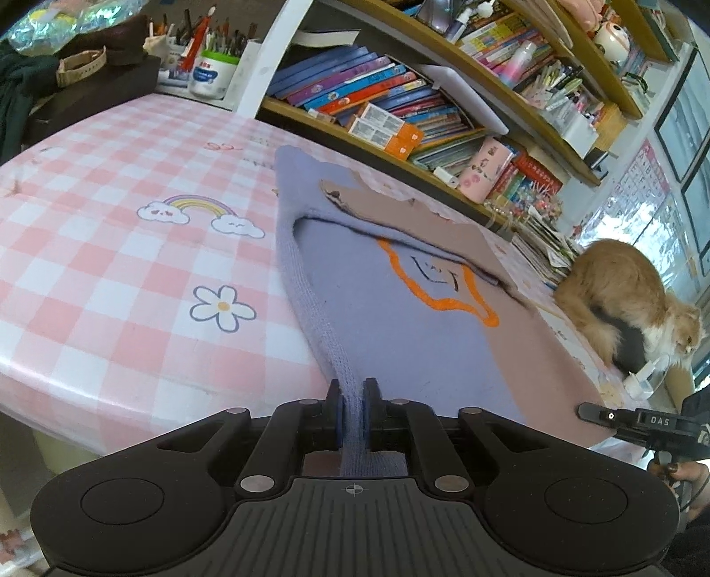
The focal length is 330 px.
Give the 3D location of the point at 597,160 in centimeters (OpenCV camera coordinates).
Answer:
(66.5, -40.3, 66.5)

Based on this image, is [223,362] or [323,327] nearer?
[223,362]

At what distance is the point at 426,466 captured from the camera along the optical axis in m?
0.064

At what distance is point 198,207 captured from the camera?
9.47 inches

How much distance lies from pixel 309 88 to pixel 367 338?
60.1 centimetres

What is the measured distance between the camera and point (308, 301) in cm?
20.6

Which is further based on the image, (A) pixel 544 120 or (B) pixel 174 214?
(A) pixel 544 120

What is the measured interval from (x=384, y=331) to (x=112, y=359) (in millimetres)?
165

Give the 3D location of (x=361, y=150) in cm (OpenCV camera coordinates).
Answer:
(1.3, -33.1, 65.2)

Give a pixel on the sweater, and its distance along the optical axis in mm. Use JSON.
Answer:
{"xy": [390, 319], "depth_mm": 237}

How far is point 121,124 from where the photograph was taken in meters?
0.287

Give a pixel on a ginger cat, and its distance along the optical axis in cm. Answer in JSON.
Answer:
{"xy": [621, 302], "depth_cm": 51.8}

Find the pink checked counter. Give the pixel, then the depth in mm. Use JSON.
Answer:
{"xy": [111, 266], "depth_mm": 154}

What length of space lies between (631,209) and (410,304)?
1670mm

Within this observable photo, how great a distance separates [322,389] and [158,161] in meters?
0.272

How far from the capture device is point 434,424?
85 millimetres

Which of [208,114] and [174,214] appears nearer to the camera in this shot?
[174,214]

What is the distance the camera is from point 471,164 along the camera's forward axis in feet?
2.281

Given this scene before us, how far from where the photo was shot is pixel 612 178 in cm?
71.3

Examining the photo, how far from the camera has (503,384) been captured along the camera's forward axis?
9.31 inches
